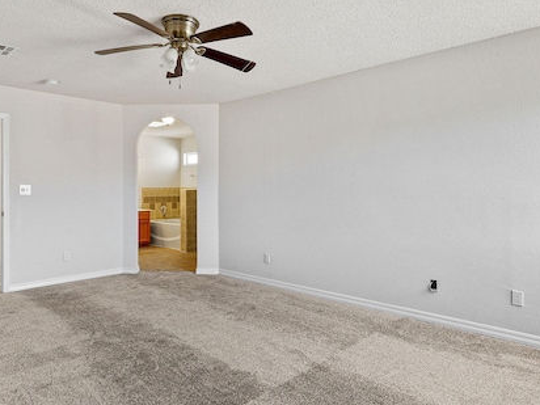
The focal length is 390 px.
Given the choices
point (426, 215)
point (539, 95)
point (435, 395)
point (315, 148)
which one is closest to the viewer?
point (435, 395)

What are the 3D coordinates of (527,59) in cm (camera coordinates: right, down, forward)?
(199, -113, 328)

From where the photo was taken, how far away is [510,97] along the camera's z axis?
3.36 metres

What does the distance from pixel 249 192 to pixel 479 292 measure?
9.03 ft

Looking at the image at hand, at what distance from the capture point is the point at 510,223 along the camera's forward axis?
3425mm

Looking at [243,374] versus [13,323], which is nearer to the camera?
[243,374]

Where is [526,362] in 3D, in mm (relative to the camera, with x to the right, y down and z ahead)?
(1755, 1104, 3038)

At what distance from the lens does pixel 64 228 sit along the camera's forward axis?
15.9 feet

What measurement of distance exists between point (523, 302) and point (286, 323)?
1.87 m

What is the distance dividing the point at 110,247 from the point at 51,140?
5.44 feet

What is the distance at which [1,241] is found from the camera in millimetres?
4313

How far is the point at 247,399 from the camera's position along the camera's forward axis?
90.0 inches

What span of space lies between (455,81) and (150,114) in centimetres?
379

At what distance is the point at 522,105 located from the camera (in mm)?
3318

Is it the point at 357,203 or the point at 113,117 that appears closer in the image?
the point at 357,203

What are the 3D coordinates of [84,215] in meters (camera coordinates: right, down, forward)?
(-2.53, 0.18, 5.05)

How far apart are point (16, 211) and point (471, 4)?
4.92 metres

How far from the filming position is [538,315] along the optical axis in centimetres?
332

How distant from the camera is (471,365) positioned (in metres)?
2.94

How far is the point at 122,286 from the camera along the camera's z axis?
4715 millimetres

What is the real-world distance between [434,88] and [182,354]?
313 cm

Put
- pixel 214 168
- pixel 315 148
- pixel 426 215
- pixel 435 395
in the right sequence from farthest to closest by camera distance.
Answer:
pixel 214 168 → pixel 315 148 → pixel 426 215 → pixel 435 395

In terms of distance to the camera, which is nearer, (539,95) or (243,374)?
(243,374)
